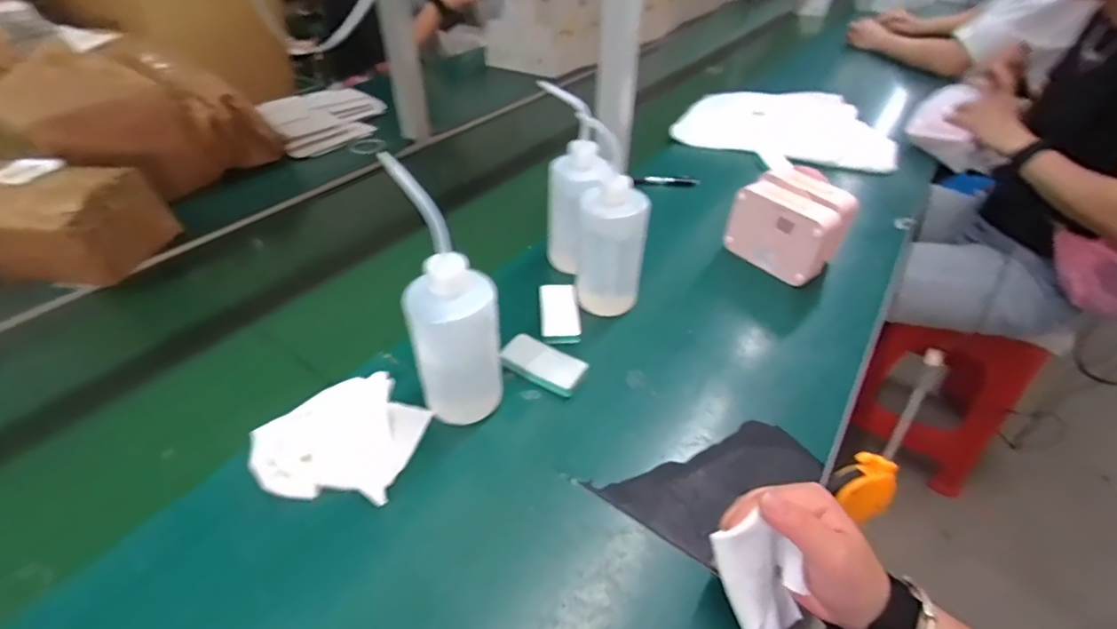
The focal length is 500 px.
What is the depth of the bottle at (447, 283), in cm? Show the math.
Endpoints: (401, 163), (444, 422)
Actual size ≈ 23.2 cm
Size in the image = √((444 − 401)² + (422 − 163)²) = 263 px
Depth = focal length × actual size / size in the image = 500 × 23.2 / 263 = 44.1 cm
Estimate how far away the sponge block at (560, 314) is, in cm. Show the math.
Endpoints: (559, 284), (559, 344)
Actual size ≈ 7.2 cm
Size in the image = 344 − 284 = 60 px
Depth = focal length × actual size / size in the image = 500 × 7.2 / 60 = 60.0 cm
